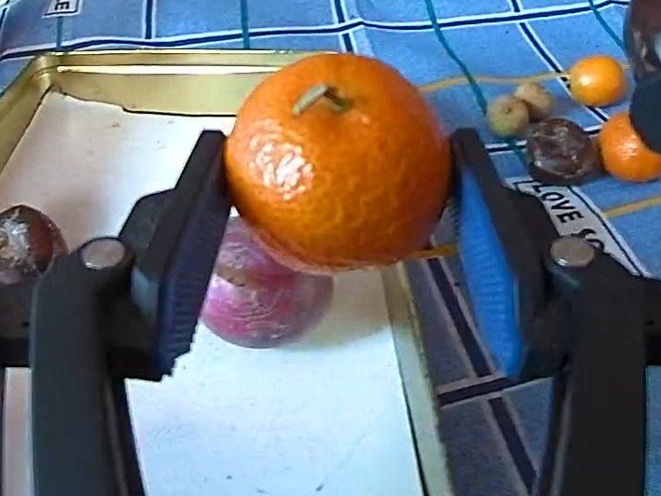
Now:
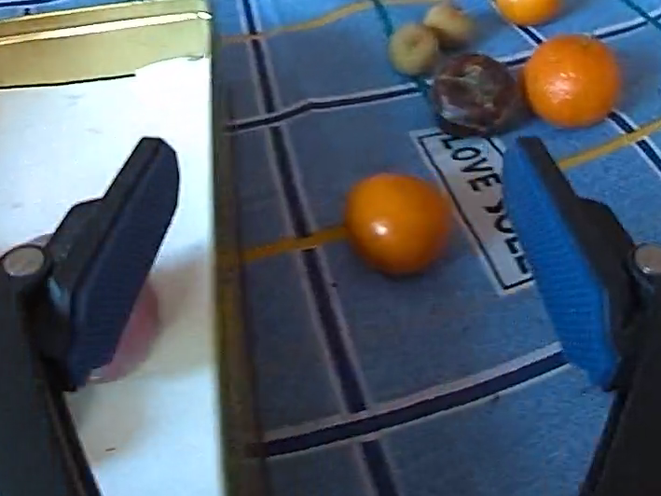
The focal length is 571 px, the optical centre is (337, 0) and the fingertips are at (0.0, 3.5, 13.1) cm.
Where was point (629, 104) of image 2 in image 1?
out of view
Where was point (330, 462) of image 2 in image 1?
[467, 413]
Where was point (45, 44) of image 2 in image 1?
[180, 78]
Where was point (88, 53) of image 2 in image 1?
[220, 92]
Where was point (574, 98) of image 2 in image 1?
[640, 157]
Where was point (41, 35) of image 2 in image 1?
[177, 70]
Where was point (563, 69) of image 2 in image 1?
[632, 133]
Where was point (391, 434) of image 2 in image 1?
[510, 392]
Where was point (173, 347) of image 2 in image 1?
[324, 323]
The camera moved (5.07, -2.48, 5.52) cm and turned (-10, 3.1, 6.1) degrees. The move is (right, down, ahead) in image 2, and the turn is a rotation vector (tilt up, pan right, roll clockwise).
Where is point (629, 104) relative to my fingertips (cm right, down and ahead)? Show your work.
Same point in image 1: out of view, so can't triangulate
Depth by eye ≈ 25.3 cm
Right of the camera ≈ 14.5 cm
Down from the camera ≈ 5.2 cm
From the fingertips = (right, down, depth) - fingertips = (14.5, 5.2, 25.3) - (0.0, 3.5, 13.1) = (14.5, 1.7, 12.2) cm
Between the fingers? no
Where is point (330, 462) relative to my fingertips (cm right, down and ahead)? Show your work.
Same point in image 1: (467, 413)
Lens distortion: too large to triangulate
Depth by eye ≈ 12.6 cm
Right of the camera ≈ -0.2 cm
Down from the camera ≈ 13.5 cm
From the fingertips = (right, down, depth) - fingertips = (-0.2, 13.5, 12.6) - (0.0, 3.5, 13.1) = (-0.2, 10.0, -0.5) cm
Between the fingers? no
